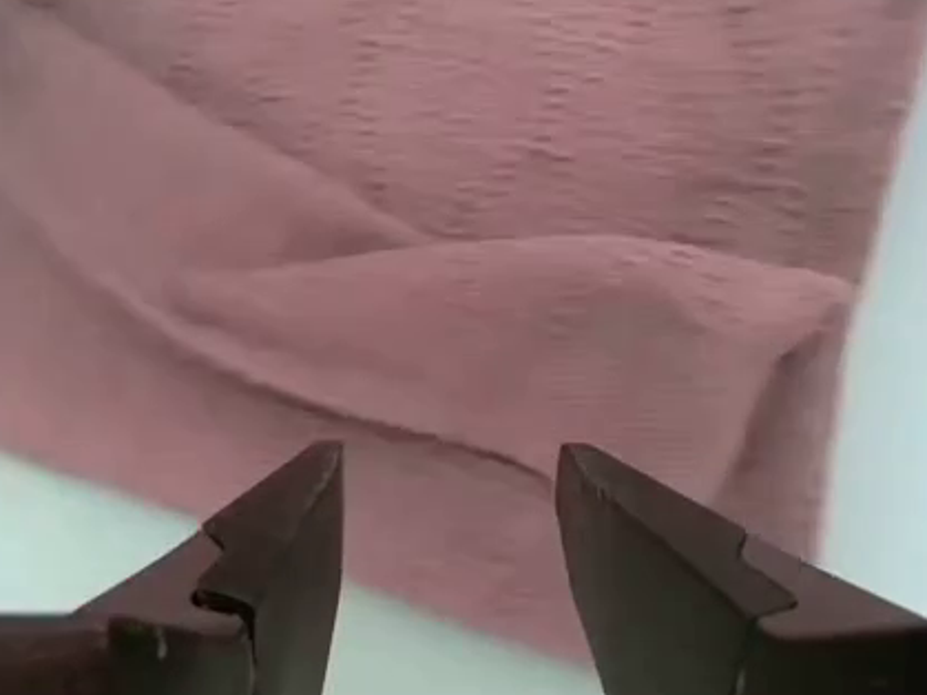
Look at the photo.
### How far is the fingertip position from the cloth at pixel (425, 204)? I need it in centimeters.
16.1 centimeters

